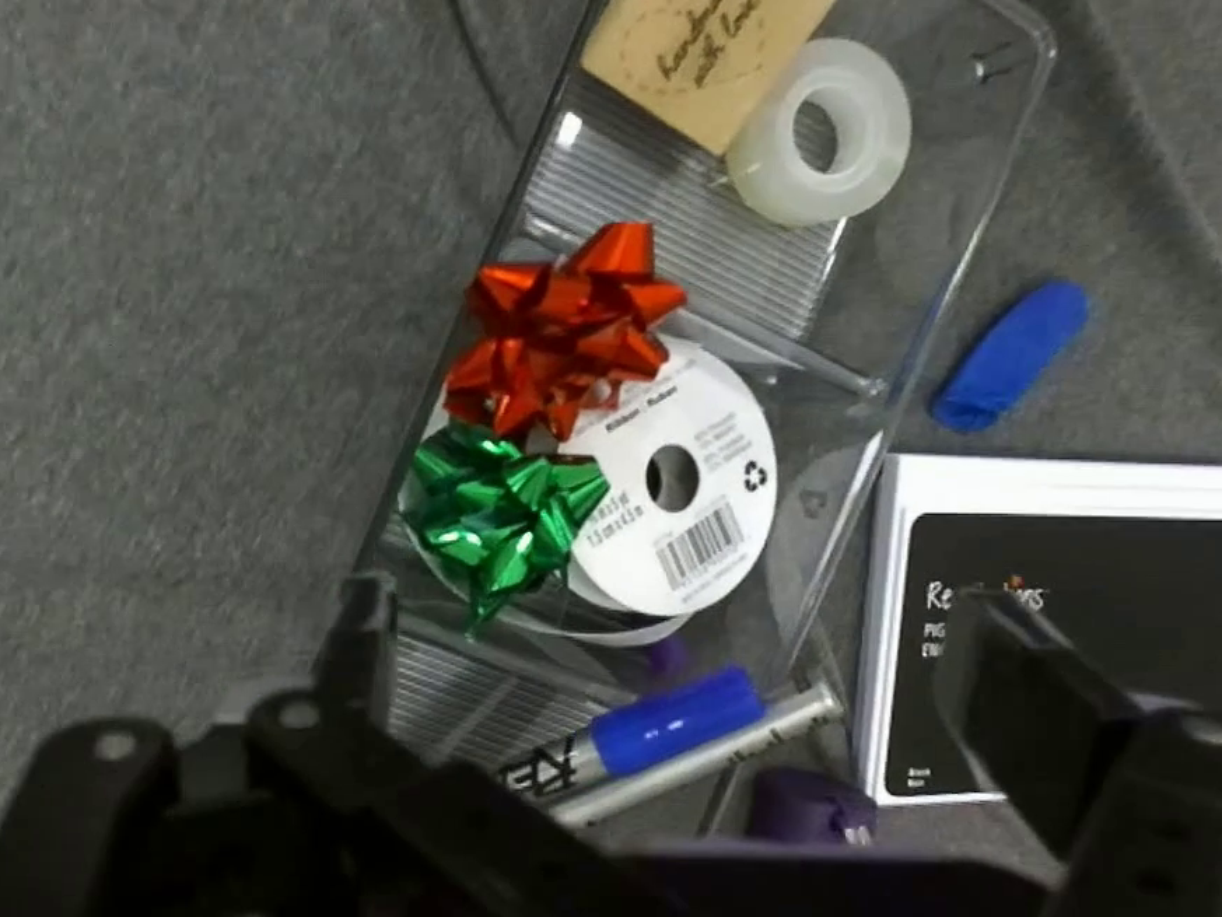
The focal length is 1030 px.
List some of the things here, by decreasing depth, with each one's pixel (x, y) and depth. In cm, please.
1. blue plastic cap: [1009, 359]; 35.2 cm
2. clear plastic tray: [830, 326]; 34.0 cm
3. purple plastic object: [791, 805]; 33.7 cm
4. purple plastic object: [669, 655]; 32.4 cm
5. clear tape roll: [865, 100]; 31.5 cm
6. white ribbon spool: [687, 459]; 30.6 cm
7. blue marker: [630, 739]; 27.4 cm
8. blue plastic cap: [648, 731]; 27.4 cm
9. green gift bow: [499, 518]; 27.1 cm
10. red gift bow: [557, 343]; 25.6 cm

